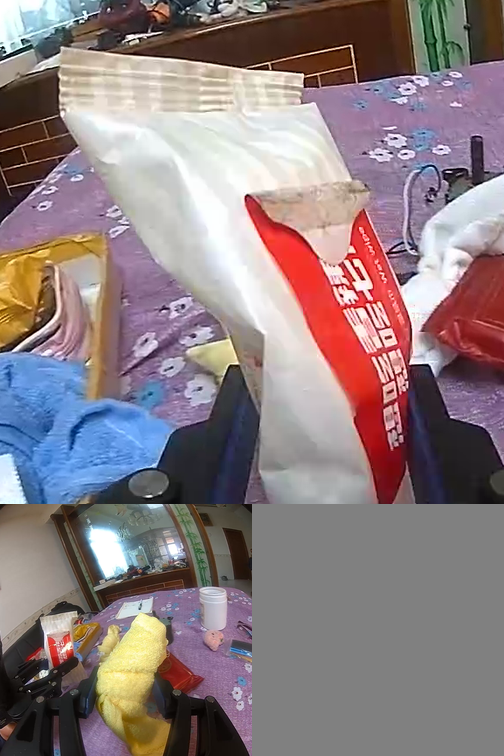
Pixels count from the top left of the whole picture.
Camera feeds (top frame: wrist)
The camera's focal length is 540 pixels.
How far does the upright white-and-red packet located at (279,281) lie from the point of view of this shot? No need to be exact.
87 millimeters
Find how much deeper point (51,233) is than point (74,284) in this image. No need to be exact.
149 millimeters
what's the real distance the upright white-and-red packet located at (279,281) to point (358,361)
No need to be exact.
20 millimeters
